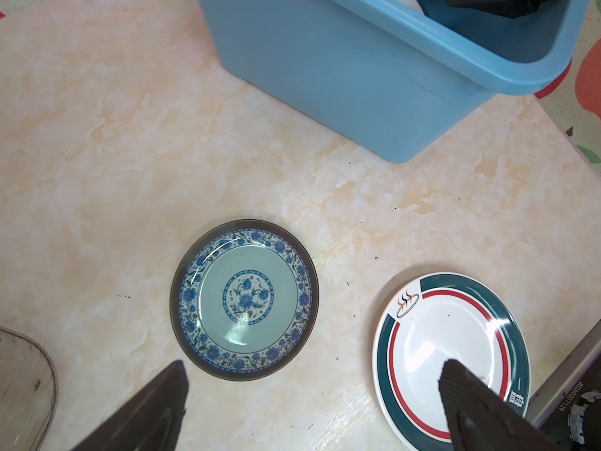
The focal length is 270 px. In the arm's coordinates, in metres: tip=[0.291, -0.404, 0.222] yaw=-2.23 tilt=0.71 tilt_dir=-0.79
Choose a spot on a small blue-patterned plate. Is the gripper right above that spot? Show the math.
Small blue-patterned plate: pixel (245, 283)
Spot straight below the gripper: (292, 317)
Offset right in the image ~ -0.052 m
Offset up in the image ~ 0.034 m
Image right, in the arm's axes = (cos(yaw), sin(yaw)) = (cos(-2.23), sin(-2.23)) = (-0.612, -0.790)
Image up, in the arm's axes = (-sin(yaw), cos(yaw)) = (0.790, -0.612)
Move = offset right * image right + offset up * image up = -0.052 * (-0.612, -0.790) + 0.034 * (0.790, -0.612) = (0.059, 0.020) m
Goal = tip + move = (0.291, -0.404) + (0.059, 0.020) = (0.350, -0.384) m
Distance to move = sqrt(0.059**2 + 0.020**2) = 0.062 m
Lined up (within 0.02 m)? 0.062 >= 0.02, so no
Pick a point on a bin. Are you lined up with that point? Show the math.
Bin: pixel (383, 71)
Spot straight below the gripper: (292, 317)
Offset right in the image ~ 0.068 m
Offset up in the image ~ 0.190 m
Image right, in the arm's axes = (cos(yaw), sin(yaw)) = (cos(-2.23), sin(-2.23)) = (-0.612, -0.790)
Image up, in the arm's axes = (-sin(yaw), cos(yaw)) = (0.790, -0.612)
Move = offset right * image right + offset up * image up = 0.068 * (-0.612, -0.790) + 0.190 * (0.790, -0.612) = (0.108, -0.170) m
Goal = tip + move = (0.291, -0.404) + (0.108, -0.170) = (0.399, -0.574) m
Distance to move = sqrt(0.108**2 + (-0.170)**2) = 0.201 m
Lined up (within 0.02 m)? 0.201 >= 0.02, so no
